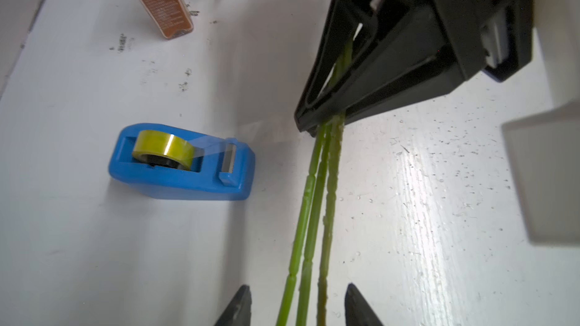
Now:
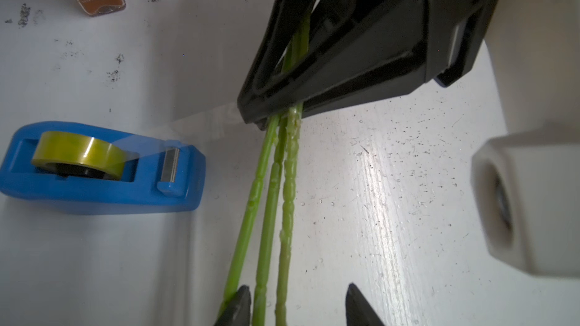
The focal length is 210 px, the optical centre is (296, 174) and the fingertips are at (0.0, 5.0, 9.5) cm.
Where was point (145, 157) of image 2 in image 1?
[208, 152]
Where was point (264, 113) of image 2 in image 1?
[314, 122]
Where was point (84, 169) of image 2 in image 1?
[166, 160]
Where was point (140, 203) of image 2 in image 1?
[204, 190]
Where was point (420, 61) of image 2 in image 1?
[448, 62]
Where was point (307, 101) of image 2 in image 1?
[349, 109]
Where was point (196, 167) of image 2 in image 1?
[248, 162]
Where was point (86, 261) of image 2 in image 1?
[163, 236]
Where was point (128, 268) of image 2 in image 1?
[194, 245]
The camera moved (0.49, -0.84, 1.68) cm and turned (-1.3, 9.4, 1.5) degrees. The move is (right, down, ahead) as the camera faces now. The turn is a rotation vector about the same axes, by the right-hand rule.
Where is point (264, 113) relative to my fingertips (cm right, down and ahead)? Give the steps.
In image 1: (314, 122)
Lens distortion: small
Corrected for the turn = (314, 122) rotated by (1.3, -9.4, -1.5) degrees = (278, 117)
Disparity in x = 278 - 264 = 14 px
Pixels from centre = 278 - 296 = -18 px
Depth = (focal length × move right - pixels from centre × move ahead) / disparity = (210 × 0.49 - (-18) × 1.68) / 14 = (102.9 - (-30.24)) / 14 = 133.14 / 14 = 9.5 cm
Right of the camera ≈ -1.4 cm
Down from the camera ≈ -2.6 cm
From the fingertips = (right, down, depth) - fingertips = (-1.4, -2.6, 9.5) - (0.0, 5.0, 9.5) = (-1.4, -7.6, 0.0) cm
Between the fingers? no
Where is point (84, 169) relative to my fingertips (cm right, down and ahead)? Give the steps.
In image 1: (166, 160)
Lens distortion: small
Corrected for the turn = (166, 160) rotated by (1.3, -9.4, -1.5) degrees = (112, 157)
Disparity in x = 112 - 84 = 28 px
Pixels from centre = 112 - 296 = -184 px
Depth = (focal length × move right - pixels from centre × move ahead) / disparity = (210 × 0.49 - (-184) × 1.68) / 28 = (102.9 - (-309.12)) / 28 = 412.02 / 28 = 14.7 cm
Right of the camera = (x - centre x) × depth / focal length = (84 - 296) × 14.7 / 210 = -14.8 cm
Down from the camera = (y - centre y) × depth / focal length = (169 - 174) × 14.7 / 210 = -0.3 cm
From the fingertips = (right, down, depth) - fingertips = (-14.8, -0.3, 14.7) - (0.0, 5.0, 9.5) = (-14.8, -5.3, 5.2) cm
Between the fingers? no
